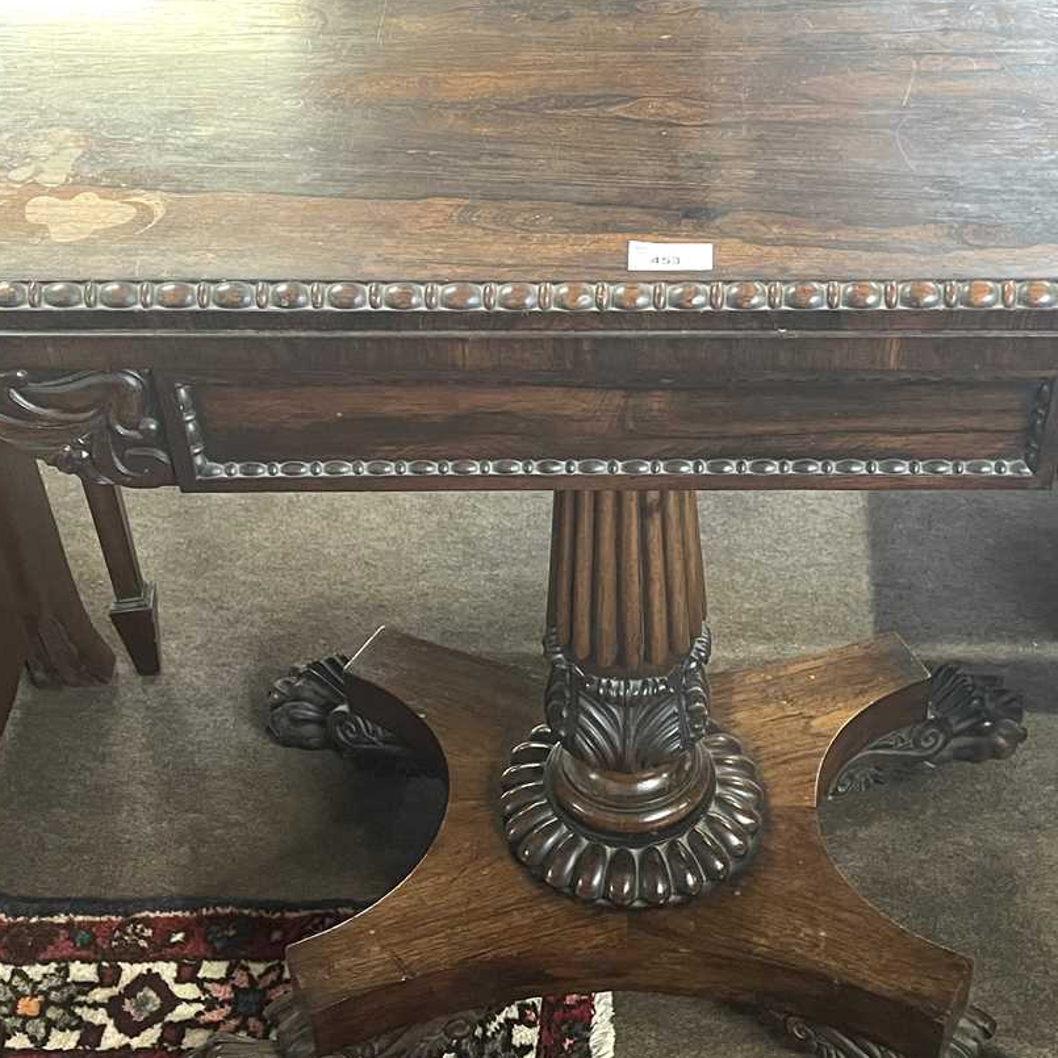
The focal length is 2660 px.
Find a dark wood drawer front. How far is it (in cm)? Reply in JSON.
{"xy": [603, 435], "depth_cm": 132.8}
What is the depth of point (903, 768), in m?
1.857
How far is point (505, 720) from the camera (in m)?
1.798
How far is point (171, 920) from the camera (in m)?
1.788
